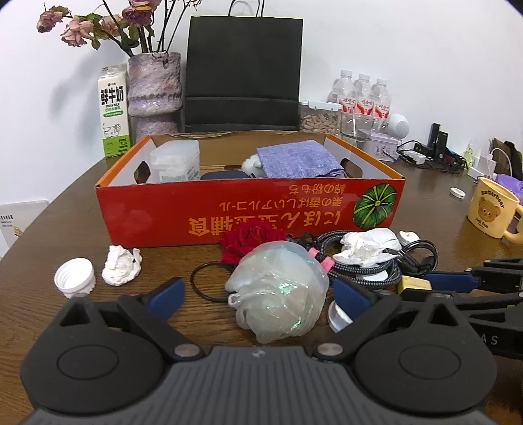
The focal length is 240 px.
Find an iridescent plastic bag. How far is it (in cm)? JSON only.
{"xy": [278, 285], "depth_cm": 13.2}
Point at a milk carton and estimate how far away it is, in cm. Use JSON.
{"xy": [111, 86], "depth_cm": 43.5}
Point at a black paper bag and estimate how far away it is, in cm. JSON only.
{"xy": [242, 80], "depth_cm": 47.3}
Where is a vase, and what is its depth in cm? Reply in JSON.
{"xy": [155, 84], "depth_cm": 43.5}
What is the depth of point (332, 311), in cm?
16.3
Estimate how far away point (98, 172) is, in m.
0.43
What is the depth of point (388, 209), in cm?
26.0
